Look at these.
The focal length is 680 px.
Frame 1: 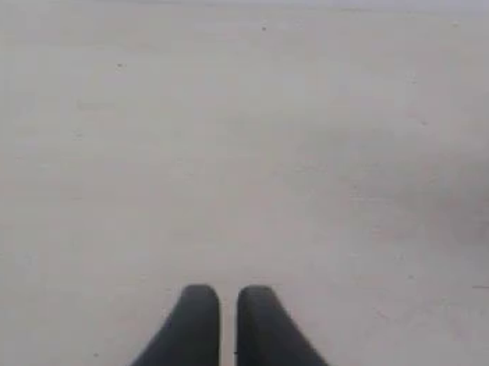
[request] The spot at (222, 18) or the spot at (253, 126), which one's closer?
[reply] spot at (253, 126)
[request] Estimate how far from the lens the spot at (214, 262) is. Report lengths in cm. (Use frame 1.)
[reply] 37.4
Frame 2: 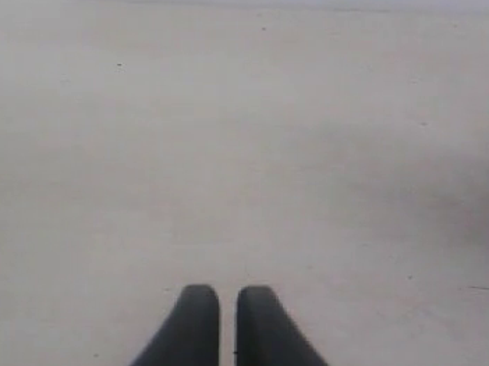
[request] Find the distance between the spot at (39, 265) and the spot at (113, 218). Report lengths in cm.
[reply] 5.2
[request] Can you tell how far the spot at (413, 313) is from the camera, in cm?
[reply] 35.4
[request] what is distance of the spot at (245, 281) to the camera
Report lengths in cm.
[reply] 36.5
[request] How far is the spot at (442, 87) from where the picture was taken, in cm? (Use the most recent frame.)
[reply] 55.4
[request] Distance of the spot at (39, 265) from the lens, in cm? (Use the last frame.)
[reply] 36.6
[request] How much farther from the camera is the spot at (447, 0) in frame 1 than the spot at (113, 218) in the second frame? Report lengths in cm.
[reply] 26.5
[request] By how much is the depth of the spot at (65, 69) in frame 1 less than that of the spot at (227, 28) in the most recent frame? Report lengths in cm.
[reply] 8.1
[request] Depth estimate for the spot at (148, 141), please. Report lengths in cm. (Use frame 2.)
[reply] 46.5
